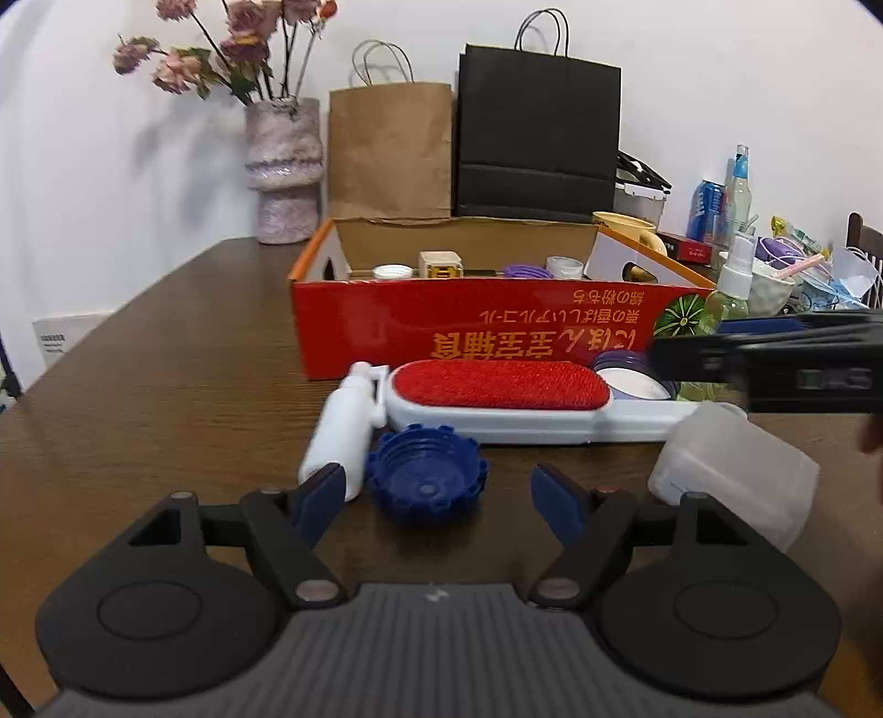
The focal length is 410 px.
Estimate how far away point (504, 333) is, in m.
0.270
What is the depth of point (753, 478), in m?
0.141
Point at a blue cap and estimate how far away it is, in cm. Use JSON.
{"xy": [427, 480], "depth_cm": 17.8}
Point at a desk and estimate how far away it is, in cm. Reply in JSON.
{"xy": [165, 397], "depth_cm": 24.8}
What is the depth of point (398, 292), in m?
0.243
